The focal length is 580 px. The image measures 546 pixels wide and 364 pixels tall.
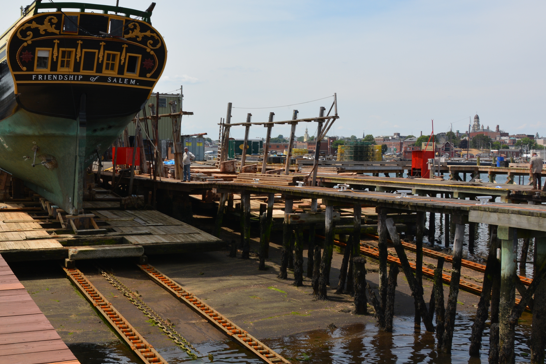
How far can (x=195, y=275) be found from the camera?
12.9 m

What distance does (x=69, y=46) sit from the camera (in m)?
13.0

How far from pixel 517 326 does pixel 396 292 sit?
8.34 feet

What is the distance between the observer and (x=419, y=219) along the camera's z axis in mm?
11500

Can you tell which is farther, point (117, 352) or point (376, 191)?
point (376, 191)

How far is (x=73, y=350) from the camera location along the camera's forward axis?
8297 millimetres

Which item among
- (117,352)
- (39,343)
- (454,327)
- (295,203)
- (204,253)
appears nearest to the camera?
(39,343)

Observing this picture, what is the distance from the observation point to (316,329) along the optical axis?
9956 mm

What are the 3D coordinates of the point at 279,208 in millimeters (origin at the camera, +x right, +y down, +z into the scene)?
(177, 867, 19264)

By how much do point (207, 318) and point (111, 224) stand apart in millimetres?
5845

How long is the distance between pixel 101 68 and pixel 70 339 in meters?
6.94

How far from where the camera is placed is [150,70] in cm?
1428

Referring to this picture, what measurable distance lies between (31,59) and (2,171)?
568cm

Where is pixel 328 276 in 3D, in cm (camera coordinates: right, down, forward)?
(113, 195, 1231)

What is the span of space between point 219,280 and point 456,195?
8084 mm

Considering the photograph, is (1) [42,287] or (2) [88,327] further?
(1) [42,287]

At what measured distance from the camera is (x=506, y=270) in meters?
8.61

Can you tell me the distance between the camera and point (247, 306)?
36.0 ft

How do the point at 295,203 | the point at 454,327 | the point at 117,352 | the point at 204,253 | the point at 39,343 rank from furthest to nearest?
the point at 295,203 → the point at 204,253 → the point at 454,327 → the point at 117,352 → the point at 39,343

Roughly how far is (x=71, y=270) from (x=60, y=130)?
3.53 meters

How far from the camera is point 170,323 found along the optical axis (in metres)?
9.68

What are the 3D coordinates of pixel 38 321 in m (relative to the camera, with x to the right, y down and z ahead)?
(-2.25, 1.34, 5.44)

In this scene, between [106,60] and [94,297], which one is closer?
[94,297]
